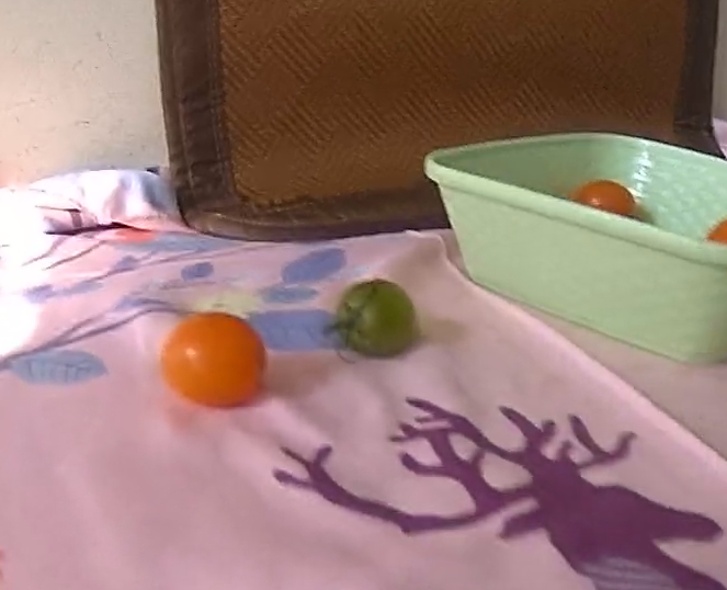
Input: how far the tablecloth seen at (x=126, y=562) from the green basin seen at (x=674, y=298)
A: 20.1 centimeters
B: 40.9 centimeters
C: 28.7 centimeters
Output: A: 20.1 centimeters
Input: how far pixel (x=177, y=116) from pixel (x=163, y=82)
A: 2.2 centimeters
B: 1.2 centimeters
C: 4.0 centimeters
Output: A: 2.2 centimeters
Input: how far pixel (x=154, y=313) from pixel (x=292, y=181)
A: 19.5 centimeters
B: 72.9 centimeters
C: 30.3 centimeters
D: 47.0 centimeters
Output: A: 19.5 centimeters
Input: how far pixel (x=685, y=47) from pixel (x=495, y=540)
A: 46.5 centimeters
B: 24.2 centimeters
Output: A: 46.5 centimeters
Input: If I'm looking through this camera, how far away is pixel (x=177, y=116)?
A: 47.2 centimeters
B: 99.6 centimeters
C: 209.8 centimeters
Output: A: 47.2 centimeters
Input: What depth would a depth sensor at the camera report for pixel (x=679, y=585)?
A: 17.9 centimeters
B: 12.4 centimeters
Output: A: 17.9 centimeters
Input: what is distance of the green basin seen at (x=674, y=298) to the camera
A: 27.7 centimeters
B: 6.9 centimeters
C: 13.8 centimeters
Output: A: 27.7 centimeters
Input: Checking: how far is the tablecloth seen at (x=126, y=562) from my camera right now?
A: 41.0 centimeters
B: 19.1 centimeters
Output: B: 19.1 centimeters
